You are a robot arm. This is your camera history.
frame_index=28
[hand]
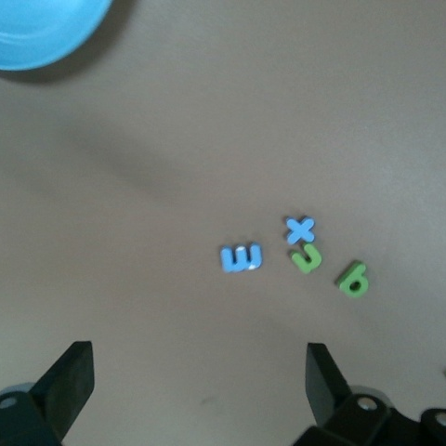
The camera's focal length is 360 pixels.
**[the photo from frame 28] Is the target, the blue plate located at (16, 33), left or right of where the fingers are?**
Left

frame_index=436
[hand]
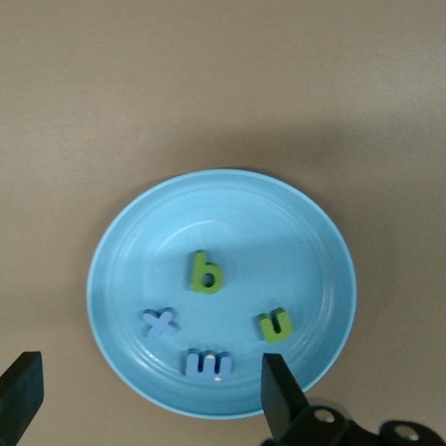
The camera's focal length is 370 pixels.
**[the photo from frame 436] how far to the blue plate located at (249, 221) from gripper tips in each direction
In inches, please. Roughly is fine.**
3 inches right, 2 inches up, 5 inches forward

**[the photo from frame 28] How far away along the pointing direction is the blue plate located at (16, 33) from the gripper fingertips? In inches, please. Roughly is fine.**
6 inches

